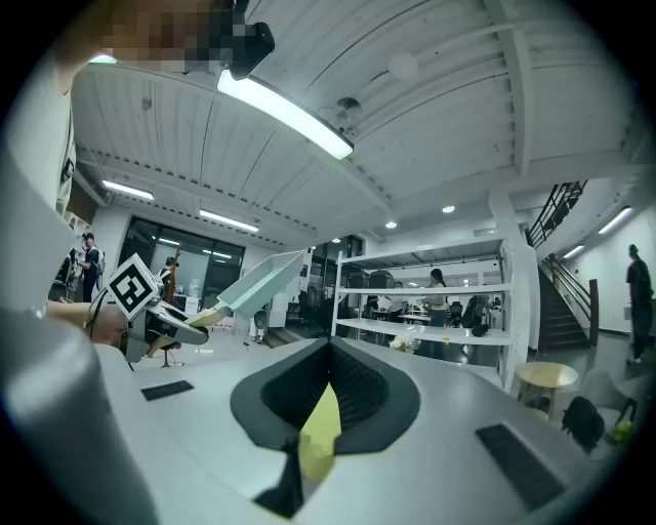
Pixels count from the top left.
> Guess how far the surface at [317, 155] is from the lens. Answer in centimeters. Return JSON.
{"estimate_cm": 139}
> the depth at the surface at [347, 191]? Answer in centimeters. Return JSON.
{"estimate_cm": 225}
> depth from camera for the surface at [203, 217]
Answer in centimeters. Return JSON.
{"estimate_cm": 339}
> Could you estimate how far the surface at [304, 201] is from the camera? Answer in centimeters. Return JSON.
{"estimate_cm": 259}
